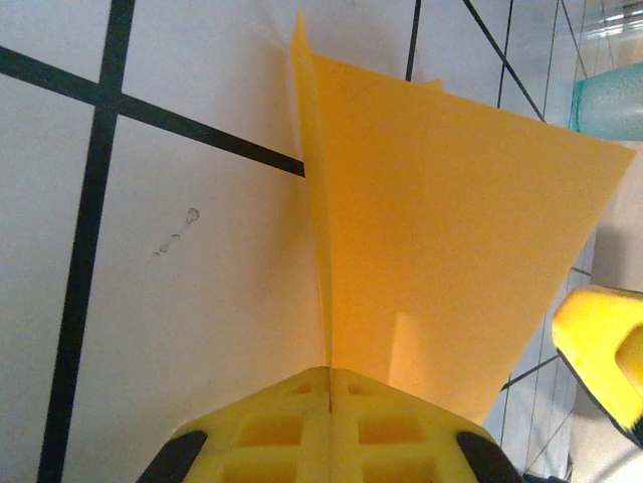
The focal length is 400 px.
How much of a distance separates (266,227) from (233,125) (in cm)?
2.6

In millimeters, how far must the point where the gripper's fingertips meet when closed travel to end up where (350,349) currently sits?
40

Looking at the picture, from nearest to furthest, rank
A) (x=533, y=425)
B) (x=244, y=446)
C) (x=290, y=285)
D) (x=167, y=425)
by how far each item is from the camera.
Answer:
(x=244, y=446), (x=167, y=425), (x=290, y=285), (x=533, y=425)

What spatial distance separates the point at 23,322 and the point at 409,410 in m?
0.067

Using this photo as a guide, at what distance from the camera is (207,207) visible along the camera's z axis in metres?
0.089

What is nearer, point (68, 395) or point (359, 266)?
point (68, 395)

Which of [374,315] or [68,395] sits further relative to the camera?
[374,315]

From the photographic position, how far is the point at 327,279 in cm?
12.1

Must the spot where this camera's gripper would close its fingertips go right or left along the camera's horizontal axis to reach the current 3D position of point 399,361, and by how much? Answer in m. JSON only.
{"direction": "right", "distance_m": 0.028}

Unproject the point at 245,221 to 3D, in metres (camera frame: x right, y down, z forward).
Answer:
(-0.018, -0.005, 0.097)

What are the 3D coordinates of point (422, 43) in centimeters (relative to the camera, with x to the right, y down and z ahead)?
(4.0, -7.7, 15.3)

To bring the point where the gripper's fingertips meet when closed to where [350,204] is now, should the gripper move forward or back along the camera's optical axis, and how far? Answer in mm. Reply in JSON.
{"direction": "forward", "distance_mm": 28}

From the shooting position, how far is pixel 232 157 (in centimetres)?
9.2

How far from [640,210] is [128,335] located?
0.770 metres

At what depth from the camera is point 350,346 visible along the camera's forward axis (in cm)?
13.2

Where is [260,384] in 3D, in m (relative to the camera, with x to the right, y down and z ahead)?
(-0.016, 0.038, 0.106)

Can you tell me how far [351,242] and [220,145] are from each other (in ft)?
0.171

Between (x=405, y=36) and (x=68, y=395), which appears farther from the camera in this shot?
(x=405, y=36)

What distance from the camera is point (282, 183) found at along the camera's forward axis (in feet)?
0.344

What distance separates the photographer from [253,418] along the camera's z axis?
0.232 ft

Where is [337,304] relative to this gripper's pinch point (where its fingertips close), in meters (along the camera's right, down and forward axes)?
(0.004, -0.015, 0.032)

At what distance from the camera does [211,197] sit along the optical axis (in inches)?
3.51

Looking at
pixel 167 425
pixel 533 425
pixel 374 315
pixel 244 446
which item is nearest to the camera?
pixel 244 446

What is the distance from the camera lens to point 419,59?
152mm

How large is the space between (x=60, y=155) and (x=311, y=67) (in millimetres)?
66

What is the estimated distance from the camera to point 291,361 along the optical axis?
0.375 ft

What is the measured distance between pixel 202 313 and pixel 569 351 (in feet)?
0.482
